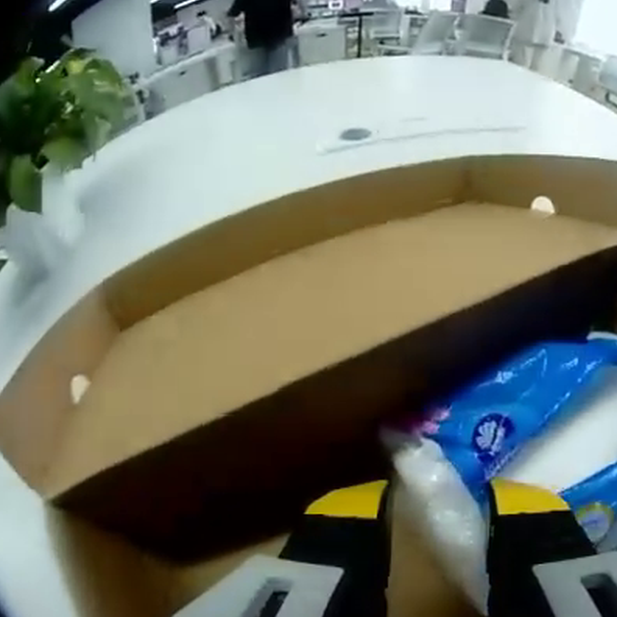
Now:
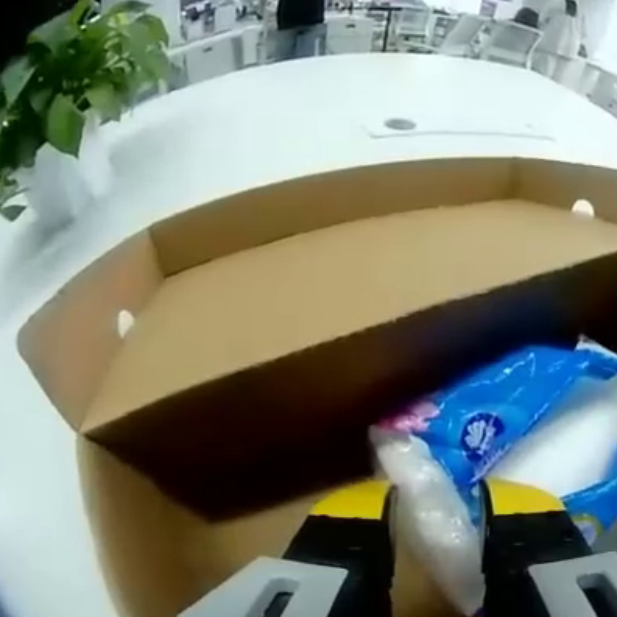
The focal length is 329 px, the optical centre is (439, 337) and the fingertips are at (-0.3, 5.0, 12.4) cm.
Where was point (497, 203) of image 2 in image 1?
[451, 211]
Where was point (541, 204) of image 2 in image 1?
[501, 206]
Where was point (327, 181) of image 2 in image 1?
[274, 209]
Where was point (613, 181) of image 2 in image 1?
[571, 172]
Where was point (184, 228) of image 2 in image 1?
[134, 280]
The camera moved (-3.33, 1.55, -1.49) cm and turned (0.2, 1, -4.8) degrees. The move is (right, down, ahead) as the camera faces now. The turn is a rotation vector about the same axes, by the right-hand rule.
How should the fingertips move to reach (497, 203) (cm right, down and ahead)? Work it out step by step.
Same point in image 1: (451, 211)
Lens distortion: too large to triangulate
Depth by eye ≈ 25.0 cm
Right of the camera ≈ 4.8 cm
Down from the camera ≈ -10.9 cm
From the fingertips = (right, down, depth) − fingertips = (4.8, -10.9, 25.0) − (-0.3, 5.0, 12.4) = (5.1, -15.9, 12.6) cm
Between the fingers? no
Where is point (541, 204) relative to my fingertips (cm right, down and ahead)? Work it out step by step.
Same point in image 1: (501, 206)
Lens distortion: too large to triangulate
Depth by eye ≈ 24.3 cm
Right of the camera ≈ 8.3 cm
Down from the camera ≈ -10.7 cm
From the fingertips = (right, down, depth) − fingertips = (8.3, -10.7, 24.3) − (-0.3, 5.0, 12.4) = (8.6, -15.7, 11.9) cm
Between the fingers? no
